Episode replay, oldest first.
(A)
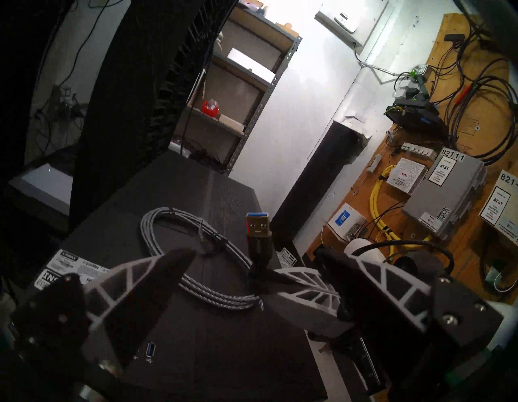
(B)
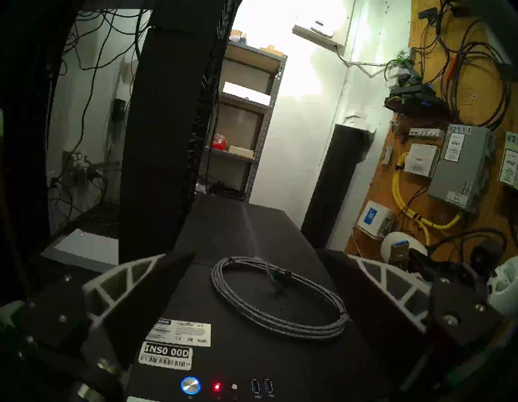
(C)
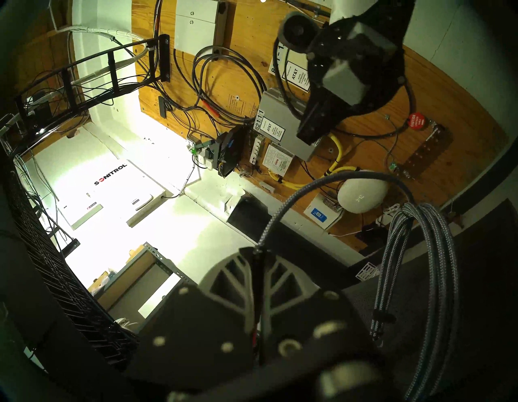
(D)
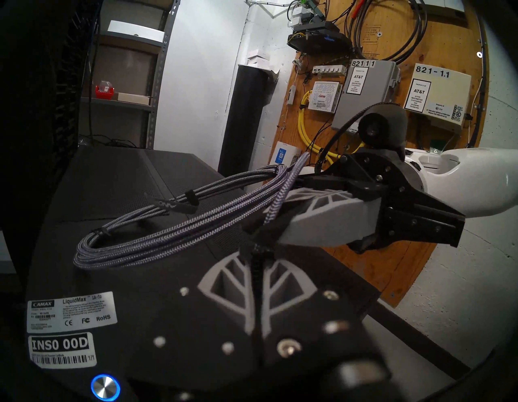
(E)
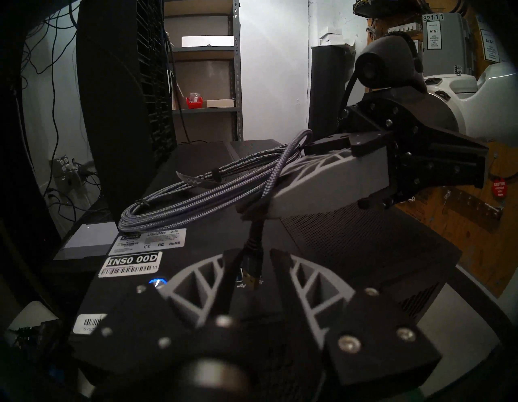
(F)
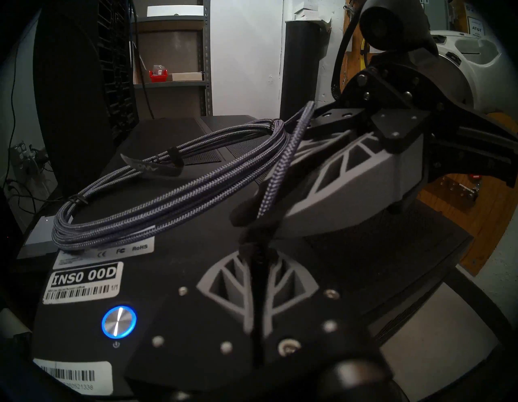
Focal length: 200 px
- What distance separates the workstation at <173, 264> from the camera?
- 115 millimetres.
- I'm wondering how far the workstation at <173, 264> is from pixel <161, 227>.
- 25 millimetres.
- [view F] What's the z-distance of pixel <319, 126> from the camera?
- 113 millimetres.
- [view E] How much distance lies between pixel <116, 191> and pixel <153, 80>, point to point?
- 294 millimetres.
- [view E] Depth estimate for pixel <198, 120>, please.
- 1543 millimetres.
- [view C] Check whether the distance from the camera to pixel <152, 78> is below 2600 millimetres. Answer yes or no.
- Yes.
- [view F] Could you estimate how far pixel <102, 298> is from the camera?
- 90 millimetres.
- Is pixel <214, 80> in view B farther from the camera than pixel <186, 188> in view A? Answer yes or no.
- Yes.
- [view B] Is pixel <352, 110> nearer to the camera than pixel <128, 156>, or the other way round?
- Pixel <128, 156>.
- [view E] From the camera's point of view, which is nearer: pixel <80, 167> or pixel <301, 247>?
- Pixel <301, 247>.
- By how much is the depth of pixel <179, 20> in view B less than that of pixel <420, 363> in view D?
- 407 millimetres.
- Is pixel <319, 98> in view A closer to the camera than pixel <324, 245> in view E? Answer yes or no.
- No.
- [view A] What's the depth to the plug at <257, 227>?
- 108 millimetres.
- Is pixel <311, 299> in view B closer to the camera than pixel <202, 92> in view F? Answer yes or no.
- Yes.
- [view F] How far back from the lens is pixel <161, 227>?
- 106 millimetres.
